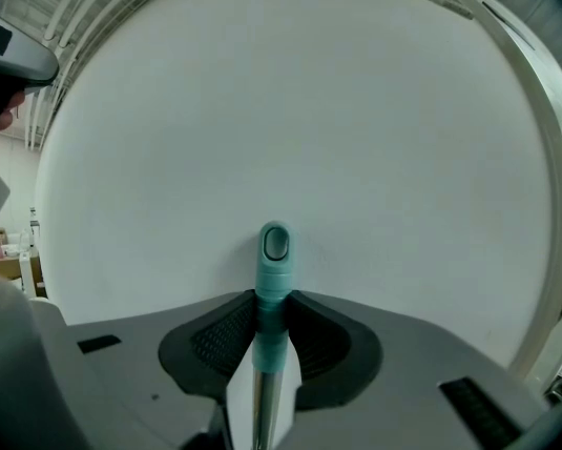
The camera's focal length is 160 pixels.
With the mop handle at pixel [274, 243] set to zero depth, the spot at pixel [153, 210] sits at 2 cm.
The wall at pixel [300, 98] is at a depth of 11 cm.
The camera sees the spot at pixel [391, 266] at a depth of 10 cm.
The camera sees the spot at pixel [353, 268] at a depth of 11 cm.
